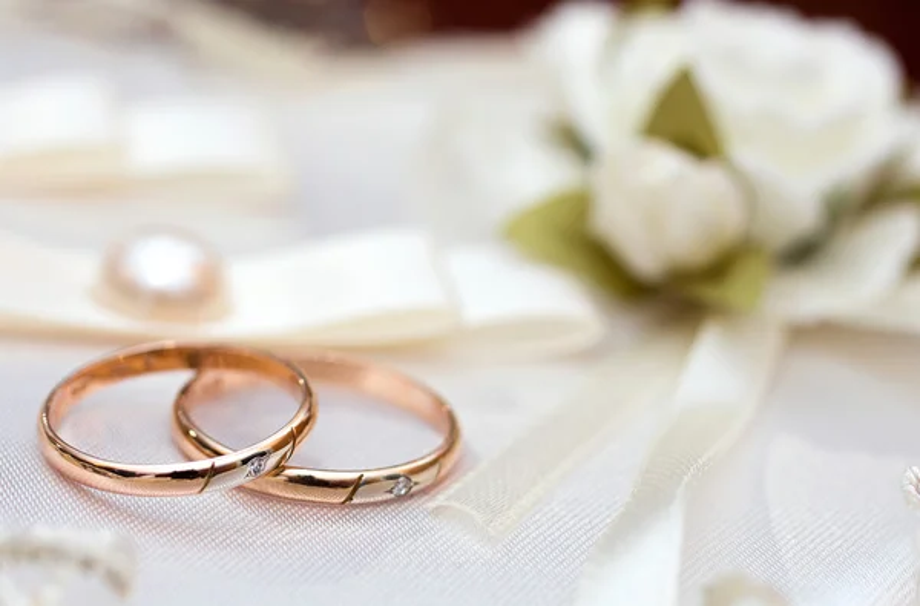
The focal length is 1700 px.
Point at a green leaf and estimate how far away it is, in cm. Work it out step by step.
Location: (568, 241)
Endpoints: (525, 210), (637, 292)
Size in pixels = √((637 − 525)² + (292 − 210)²) = 139 px
Actual size ≈ 1.4 cm
Depth = focal length × actual size / size in pixels = 1700 × 1.4 / 139 = 17.1 cm
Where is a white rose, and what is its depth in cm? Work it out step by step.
Location: (664, 209)
Endpoints: (592, 189), (745, 230)
Size in pixels = √((745 − 592)² + (230 − 189)²) = 158 px
Actual size ≈ 1.5 cm
Depth = focal length × actual size / size in pixels = 1700 × 1.5 / 158 = 16.1 cm
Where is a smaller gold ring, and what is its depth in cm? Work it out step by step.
Location: (327, 477)
Endpoints: (174, 419), (459, 444)
Size in pixels = √((459 − 174)² + (444 − 419)²) = 286 px
Actual size ≈ 2.3 cm
Depth = focal length × actual size / size in pixels = 1700 × 2.3 / 286 = 13.7 cm
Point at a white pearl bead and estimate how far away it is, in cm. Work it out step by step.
Location: (163, 276)
Endpoints: (103, 267), (223, 284)
Size in pixels = √((223 − 103)² + (284 − 267)²) = 121 px
Actual size ≈ 1.1 cm
Depth = focal length × actual size / size in pixels = 1700 × 1.1 / 121 = 15.5 cm
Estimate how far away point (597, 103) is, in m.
0.18
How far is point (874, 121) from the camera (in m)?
0.17
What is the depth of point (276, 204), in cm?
19.6
